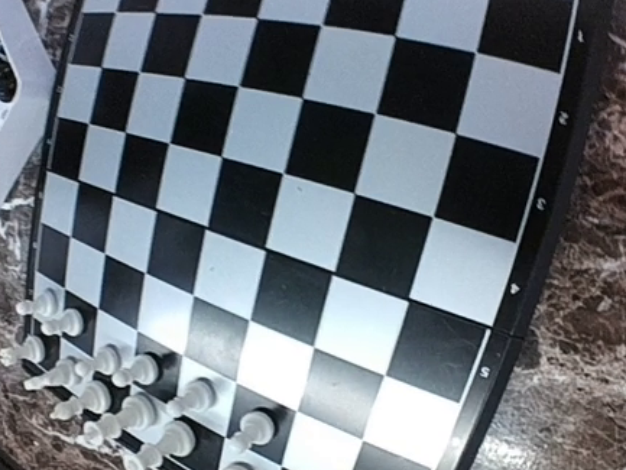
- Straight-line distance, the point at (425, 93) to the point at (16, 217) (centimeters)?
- 28.9 cm
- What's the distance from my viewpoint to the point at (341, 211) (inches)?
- 7.5 in
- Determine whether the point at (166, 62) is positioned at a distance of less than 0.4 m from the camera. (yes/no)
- yes
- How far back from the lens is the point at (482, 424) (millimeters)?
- 173 mm
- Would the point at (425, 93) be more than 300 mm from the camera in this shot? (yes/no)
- no
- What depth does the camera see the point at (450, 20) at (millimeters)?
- 169 mm
